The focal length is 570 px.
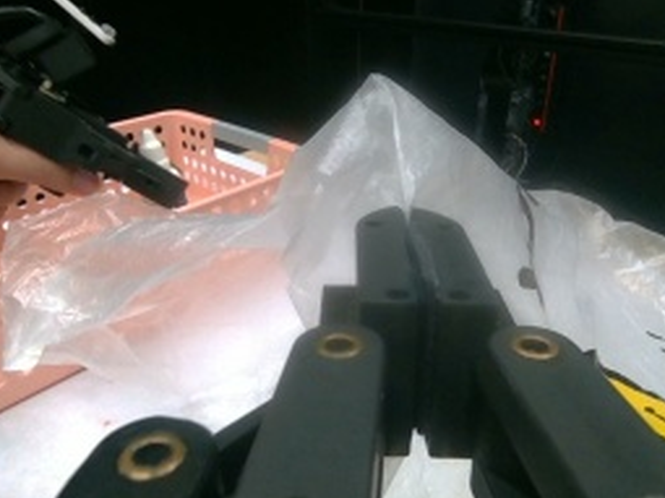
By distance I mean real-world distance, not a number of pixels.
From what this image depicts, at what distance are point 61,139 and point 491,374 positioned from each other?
0.333 metres

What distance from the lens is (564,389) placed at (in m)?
0.064

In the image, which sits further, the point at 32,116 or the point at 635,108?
the point at 635,108

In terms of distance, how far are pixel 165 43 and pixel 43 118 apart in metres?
1.120

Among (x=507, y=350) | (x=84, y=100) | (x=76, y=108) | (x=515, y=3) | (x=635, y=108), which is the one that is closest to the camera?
(x=507, y=350)

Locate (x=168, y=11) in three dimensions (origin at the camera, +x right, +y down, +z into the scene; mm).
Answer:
(-381, -553, 1326)

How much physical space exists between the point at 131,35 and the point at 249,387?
1.172 m

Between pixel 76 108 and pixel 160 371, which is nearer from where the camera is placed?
pixel 160 371

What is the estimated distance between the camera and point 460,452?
0.278 feet

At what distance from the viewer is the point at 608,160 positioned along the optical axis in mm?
1757

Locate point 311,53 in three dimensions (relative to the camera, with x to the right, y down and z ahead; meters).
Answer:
(-0.053, -0.515, 1.488)

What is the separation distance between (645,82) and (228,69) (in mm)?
1193

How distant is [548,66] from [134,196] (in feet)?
5.870

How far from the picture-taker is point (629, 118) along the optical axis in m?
1.666

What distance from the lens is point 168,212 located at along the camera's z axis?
1.361 feet

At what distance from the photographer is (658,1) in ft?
5.332

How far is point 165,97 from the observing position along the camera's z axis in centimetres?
140.3

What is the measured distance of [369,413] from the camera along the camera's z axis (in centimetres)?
6.1

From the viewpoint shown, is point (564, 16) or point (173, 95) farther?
point (564, 16)

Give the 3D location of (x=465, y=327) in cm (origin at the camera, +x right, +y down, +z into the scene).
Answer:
(1.9, 1.1, 8.0)

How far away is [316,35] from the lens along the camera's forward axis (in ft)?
4.834

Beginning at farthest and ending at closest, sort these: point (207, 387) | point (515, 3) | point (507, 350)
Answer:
point (515, 3) → point (207, 387) → point (507, 350)

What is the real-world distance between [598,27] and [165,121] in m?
1.700
